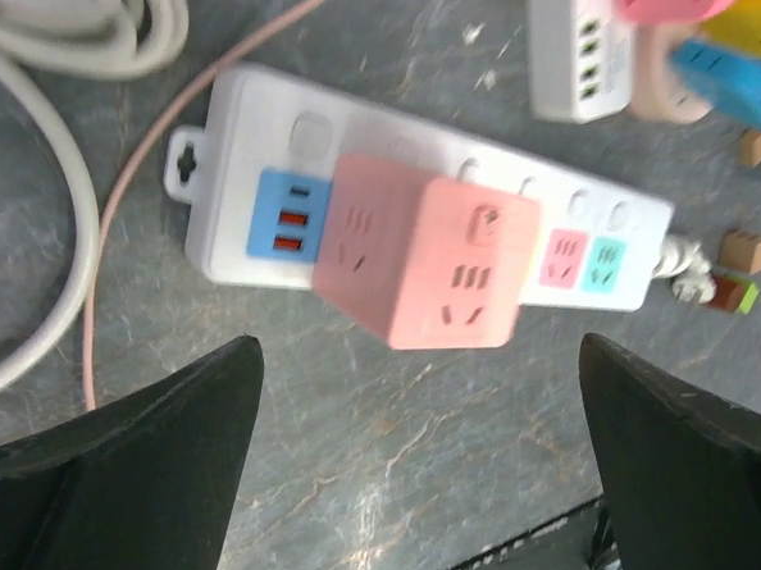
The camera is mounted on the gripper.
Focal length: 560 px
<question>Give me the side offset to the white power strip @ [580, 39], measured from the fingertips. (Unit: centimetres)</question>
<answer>right by 8.1 cm</answer>
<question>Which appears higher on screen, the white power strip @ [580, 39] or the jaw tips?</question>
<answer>the white power strip @ [580, 39]</answer>
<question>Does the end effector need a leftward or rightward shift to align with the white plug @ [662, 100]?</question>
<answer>right</answer>
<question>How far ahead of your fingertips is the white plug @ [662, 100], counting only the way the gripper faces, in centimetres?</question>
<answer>21.2 cm</answer>
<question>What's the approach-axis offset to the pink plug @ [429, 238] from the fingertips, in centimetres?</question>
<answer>4.4 cm</answer>
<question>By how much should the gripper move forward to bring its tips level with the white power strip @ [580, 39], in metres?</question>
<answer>0.186 m</answer>
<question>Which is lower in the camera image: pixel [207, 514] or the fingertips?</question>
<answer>pixel [207, 514]</answer>
